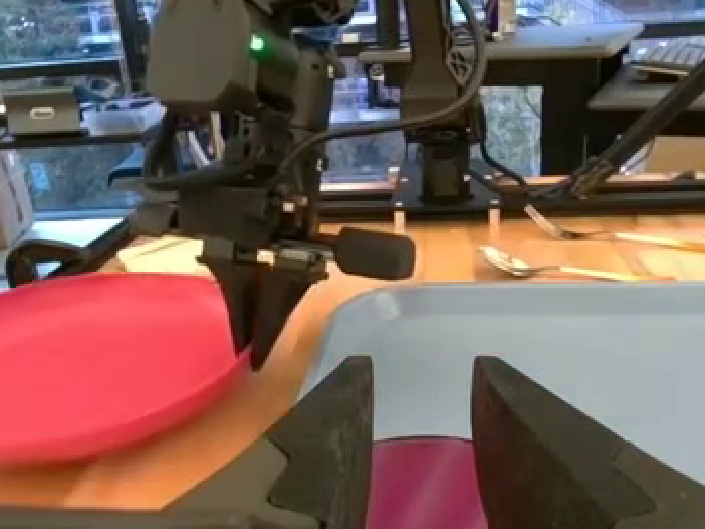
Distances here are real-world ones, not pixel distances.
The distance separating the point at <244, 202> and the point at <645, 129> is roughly 62.0 cm.
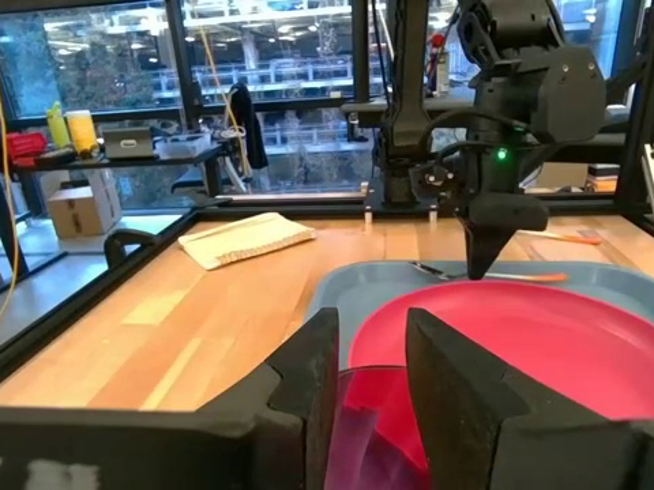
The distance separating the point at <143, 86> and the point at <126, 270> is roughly 311.5 cm.
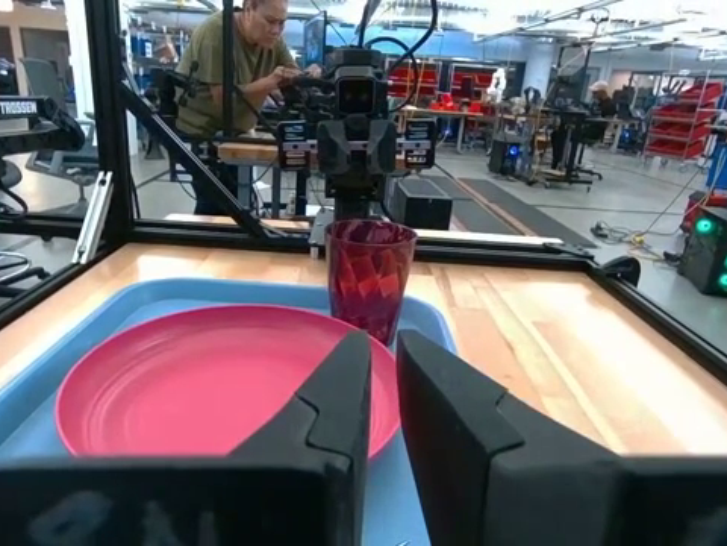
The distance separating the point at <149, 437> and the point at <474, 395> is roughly 31.0 cm.
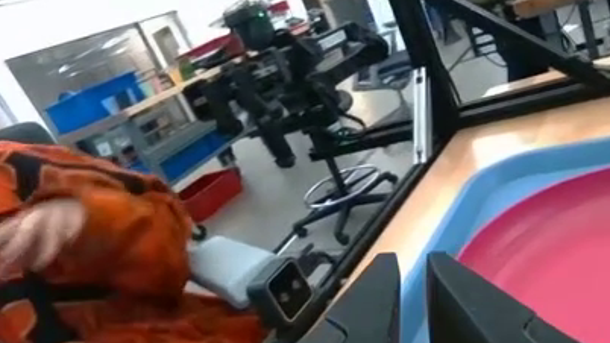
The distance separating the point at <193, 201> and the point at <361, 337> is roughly 390.2 cm.
